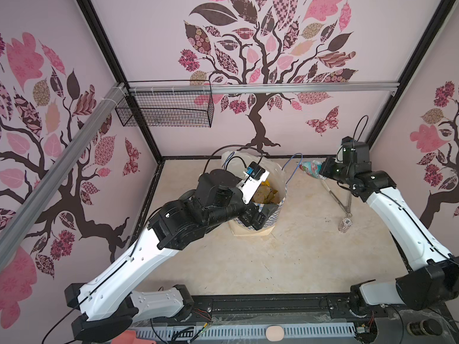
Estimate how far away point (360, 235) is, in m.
0.929
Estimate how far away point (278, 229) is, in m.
0.971
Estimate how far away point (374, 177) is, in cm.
53.8
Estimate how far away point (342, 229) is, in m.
0.925
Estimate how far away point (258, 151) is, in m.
1.255
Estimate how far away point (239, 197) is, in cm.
49.8
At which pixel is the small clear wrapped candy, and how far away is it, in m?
(346, 222), 0.902 m
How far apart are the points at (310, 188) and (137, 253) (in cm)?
87.7
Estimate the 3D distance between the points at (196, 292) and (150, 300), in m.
0.315
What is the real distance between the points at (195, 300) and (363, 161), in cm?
72.9
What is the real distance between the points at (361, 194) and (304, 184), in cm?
54.8
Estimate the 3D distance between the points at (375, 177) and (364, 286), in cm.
34.6
